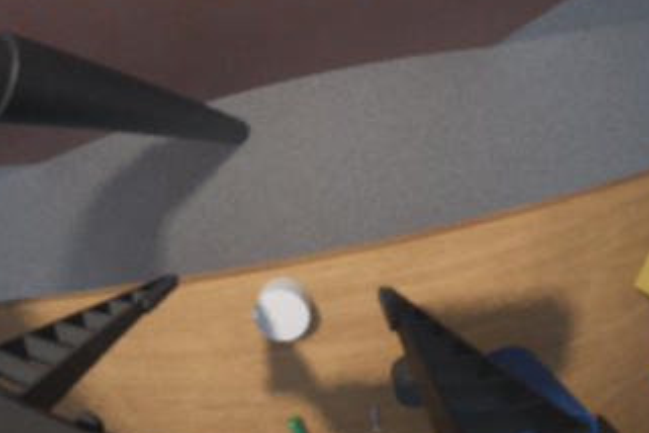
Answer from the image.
Tell me the sideways offset of the cylinder at <405, 383> relative to the end effector.
(A) right 7.7 centimetres (B) left 7.7 centimetres
(A)
sideways move needed to align with pixel <271, 314>?
Left 1.3 centimetres
The cap at <282, 308> - up or down from the gripper axis in the wrist image?
(A) down (B) up
(A)
What's the hand-relative offset to pixel <296, 324>?
(A) right 0.2 centimetres; down 5.5 centimetres; forward 7.3 centimetres (B) right 0.2 centimetres; up 5.5 centimetres; forward 7.3 centimetres
(A)
Along the viewing direction, how far away is the cylinder at <405, 383>?
(A) 5.1 centimetres (B) 10.4 centimetres (C) 43.6 centimetres (D) 21.3 centimetres
(D)
What advance is still needed to bring the fingertips level with the cap at <282, 308>?
(A) 4.8 centimetres (B) 11.2 centimetres (C) 7.4 centimetres (D) 3.2 centimetres
(C)
